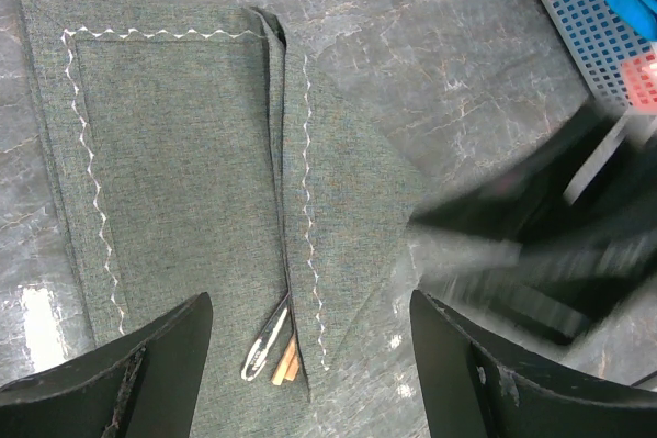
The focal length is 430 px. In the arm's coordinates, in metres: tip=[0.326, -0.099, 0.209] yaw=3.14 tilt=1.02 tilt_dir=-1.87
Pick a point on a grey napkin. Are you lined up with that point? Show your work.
Grey napkin: pixel (204, 153)
Going straight down, the gripper lands at: (203, 290)
Gap right in the image ≈ -0.002 m
Gap up in the image ≈ 0.105 m
Image right, in the arm's axes = (cos(yaw), sin(yaw)) = (cos(3.14), sin(3.14)) = (-1.000, 0.002)
Image up, in the arm's axes = (-sin(yaw), cos(yaw)) = (-0.002, -1.000)
Move = gap right · image right + gap up · image up = -0.002 · (-1.000, 0.002) + 0.105 · (-0.002, -1.000) = (0.002, -0.105) m
New position = tip + move = (0.326, -0.099) + (0.002, -0.105) = (0.328, -0.204) m
Distance to move = √(0.002² + (-0.105)²) = 0.105 m
Lined up (within 0.02 m)? 0.105 ≥ 0.02, so no
